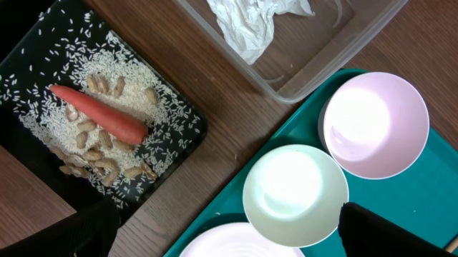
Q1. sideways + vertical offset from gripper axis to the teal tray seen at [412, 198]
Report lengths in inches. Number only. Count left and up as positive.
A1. (-9.6, -5.8)

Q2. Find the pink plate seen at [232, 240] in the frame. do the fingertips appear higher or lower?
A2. Higher

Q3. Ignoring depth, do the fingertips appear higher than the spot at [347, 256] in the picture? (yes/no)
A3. Yes

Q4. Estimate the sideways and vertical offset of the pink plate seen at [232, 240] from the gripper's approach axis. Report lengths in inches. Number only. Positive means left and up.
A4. (-0.2, -7.7)

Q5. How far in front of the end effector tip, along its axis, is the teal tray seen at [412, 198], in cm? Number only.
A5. 16.5

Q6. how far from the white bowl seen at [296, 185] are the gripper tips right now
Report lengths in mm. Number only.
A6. 222

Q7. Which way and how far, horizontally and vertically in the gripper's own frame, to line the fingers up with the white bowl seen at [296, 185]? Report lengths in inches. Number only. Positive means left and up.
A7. (-3.4, -4.9)

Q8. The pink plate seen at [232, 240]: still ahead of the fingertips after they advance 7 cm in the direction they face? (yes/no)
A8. Yes

